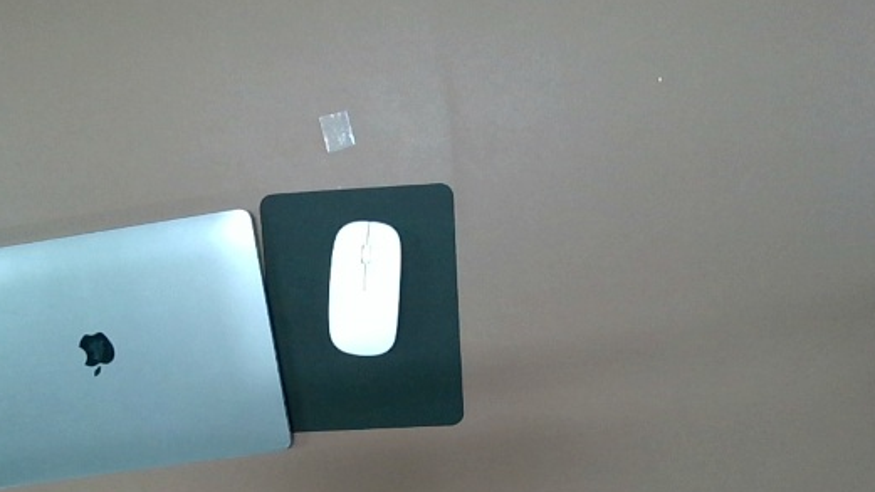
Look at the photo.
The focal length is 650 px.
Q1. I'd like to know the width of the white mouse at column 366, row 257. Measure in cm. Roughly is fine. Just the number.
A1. 6

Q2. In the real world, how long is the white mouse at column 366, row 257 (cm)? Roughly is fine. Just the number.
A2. 11

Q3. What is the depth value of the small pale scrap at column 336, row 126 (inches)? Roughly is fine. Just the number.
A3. 21

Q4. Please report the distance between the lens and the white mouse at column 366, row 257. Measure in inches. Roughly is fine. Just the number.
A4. 21

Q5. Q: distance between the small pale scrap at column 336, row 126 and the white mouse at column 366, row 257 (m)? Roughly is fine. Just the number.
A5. 0.11

